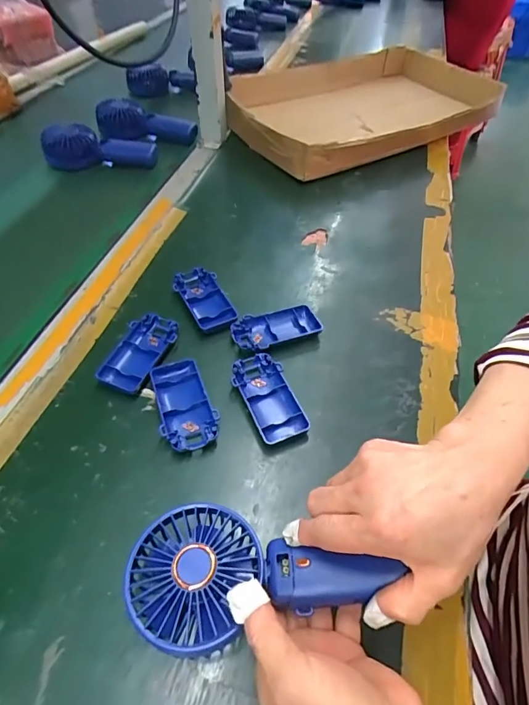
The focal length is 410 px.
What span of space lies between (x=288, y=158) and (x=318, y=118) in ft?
0.849

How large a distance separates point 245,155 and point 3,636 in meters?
0.754

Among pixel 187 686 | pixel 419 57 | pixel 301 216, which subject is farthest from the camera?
pixel 419 57

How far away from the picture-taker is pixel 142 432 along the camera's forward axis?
14.57 inches

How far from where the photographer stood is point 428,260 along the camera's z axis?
1.805 feet

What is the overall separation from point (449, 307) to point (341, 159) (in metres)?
0.354

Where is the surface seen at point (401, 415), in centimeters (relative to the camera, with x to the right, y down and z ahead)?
(13.0, 6.0, 38.9)

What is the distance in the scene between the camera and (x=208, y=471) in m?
0.349

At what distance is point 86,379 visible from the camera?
0.407 metres

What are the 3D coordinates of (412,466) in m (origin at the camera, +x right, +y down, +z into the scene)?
(0.087, 0.067, 0.241)

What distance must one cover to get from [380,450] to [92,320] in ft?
1.125

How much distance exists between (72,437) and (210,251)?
0.286 metres

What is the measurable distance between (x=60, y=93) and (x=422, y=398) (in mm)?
1114

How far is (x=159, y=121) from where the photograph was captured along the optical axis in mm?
782

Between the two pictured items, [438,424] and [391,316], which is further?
[391,316]

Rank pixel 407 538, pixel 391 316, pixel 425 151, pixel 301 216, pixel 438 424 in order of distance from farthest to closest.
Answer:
pixel 425 151, pixel 301 216, pixel 391 316, pixel 438 424, pixel 407 538

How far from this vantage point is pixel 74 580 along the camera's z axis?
0.962 ft

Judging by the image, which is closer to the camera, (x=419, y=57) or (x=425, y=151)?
(x=425, y=151)

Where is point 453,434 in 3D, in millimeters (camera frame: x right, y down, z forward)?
(119, 51, 258)

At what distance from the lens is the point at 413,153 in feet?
2.590

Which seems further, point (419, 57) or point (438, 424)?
point (419, 57)

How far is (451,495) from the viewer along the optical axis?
0.226m

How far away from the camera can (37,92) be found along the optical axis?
0.975 m
